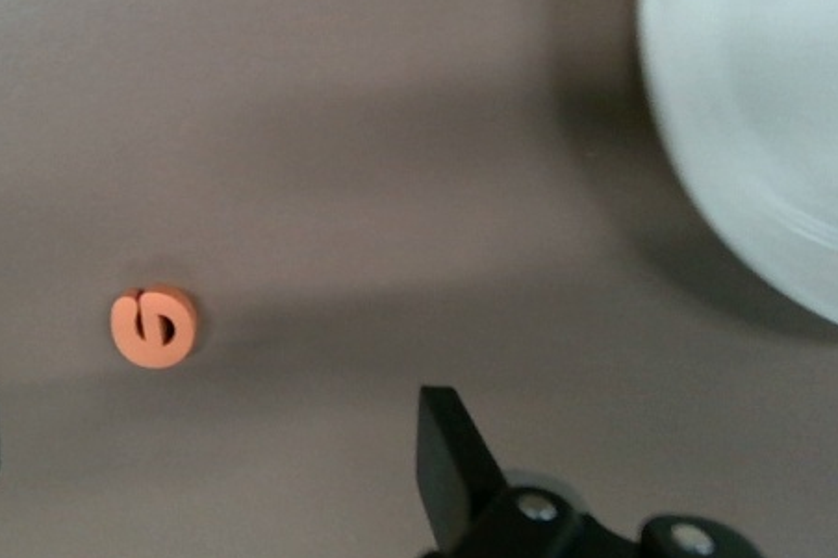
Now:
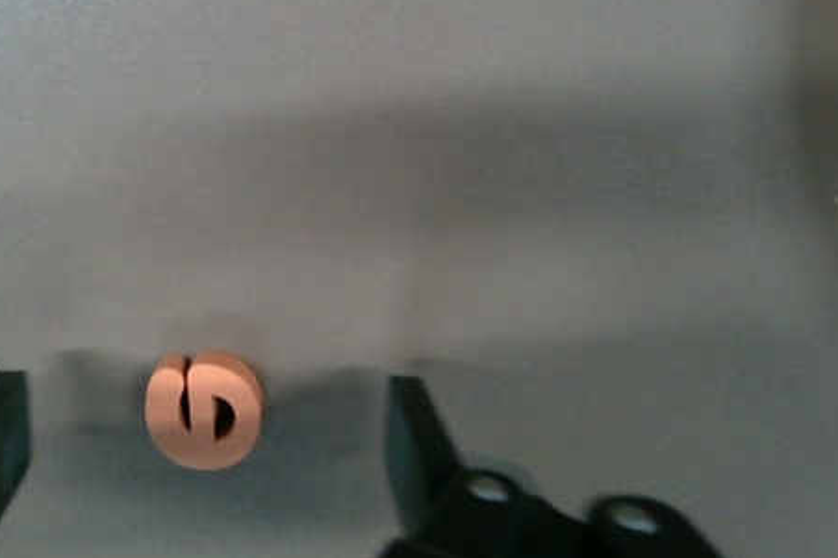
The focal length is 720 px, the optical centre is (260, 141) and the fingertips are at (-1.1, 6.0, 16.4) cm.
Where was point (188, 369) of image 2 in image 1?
[140, 297]
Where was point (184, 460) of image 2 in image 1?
[139, 360]
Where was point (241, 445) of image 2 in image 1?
[182, 348]
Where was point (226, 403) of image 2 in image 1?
[168, 319]
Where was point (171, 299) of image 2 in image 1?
[129, 247]
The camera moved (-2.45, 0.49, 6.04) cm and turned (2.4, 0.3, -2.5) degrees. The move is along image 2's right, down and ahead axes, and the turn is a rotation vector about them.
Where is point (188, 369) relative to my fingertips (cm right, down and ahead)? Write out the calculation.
Match in image 1: (140, 297)
Lens distortion: small
Without the rotation = (140, 297) rotated by (-2.4, -0.3, 2.5) degrees = (127, 323)
Disparity in x = 127 − 188 = -61 px
Pixels from centre = 127 − 260 = -133 px
Depth = (focal length × move right − pixels from centre × move ahead) ÷ disparity = (720 × (-2.45) − (-133) × 6.04) ÷ (-61) = (-1764 − (-803.32)) ÷ (-61) = -960.68 ÷ (-61) = 15.7 cm
Right of the camera = (x − centre x) × depth ÷ focal length = (188 − 260) × 15.7 ÷ 720 = -1.6 cm
Down from the camera = (y − centre y) × depth ÷ focal length = (369 − 141) × 15.7 ÷ 720 = 5.0 cm
Offset = (right, down, depth) − fingertips = (-1.6, 5.0, 15.7) − (-1.1, 6.0, 16.4) = (-0.5, -1.0, -0.7) cm
Is that point where the fingertips would close? maybe
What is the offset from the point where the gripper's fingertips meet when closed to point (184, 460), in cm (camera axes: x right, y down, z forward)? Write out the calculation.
Match in image 1: (139, 360)
Lens distortion: small
Without the rotation = (139, 360) rotated by (-2.4, -0.3, 2.5) degrees = (123, 388)
Disparity in y = 388 − 460 = -72 px
Pixels from centre = 388 − 141 = 247 px
Depth = (focal length × move down − pixels from centre × move ahead) ÷ disparity = (720 × 0.49 − 247 × 6.04) ÷ (-72) = (352.8 − 1491.88) ÷ (-72) = -1139.08 ÷ (-72) = 15.8 cm
Right of the camera = (x − centre x) × depth ÷ focal length = (184 − 260) × 15.8 ÷ 720 = -1.7 cm
Down from the camera = (y − centre y) × depth ÷ focal length = (460 − 141) × 15.8 ÷ 720 = 7.0 cm
Offset = (right, down, depth) − fingertips = (-1.7, 7.0, 15.8) − (-1.1, 6.0, 16.4) = (-0.6, 1.0, -0.6) cm
Is that point where the fingertips would close? yes
